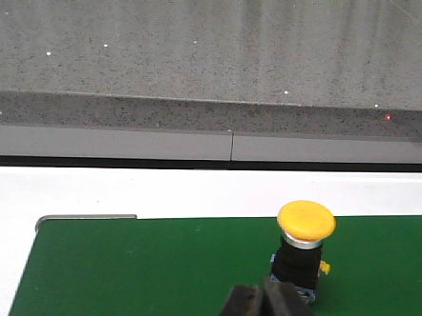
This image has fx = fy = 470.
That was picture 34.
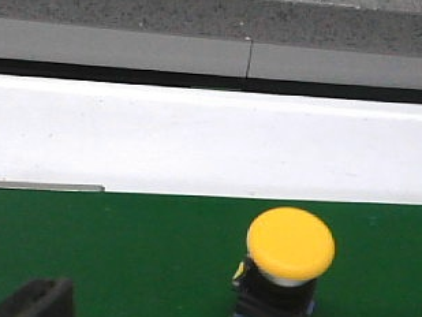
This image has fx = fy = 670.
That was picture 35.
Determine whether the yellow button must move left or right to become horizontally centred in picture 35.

left

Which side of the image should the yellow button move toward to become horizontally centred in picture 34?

left

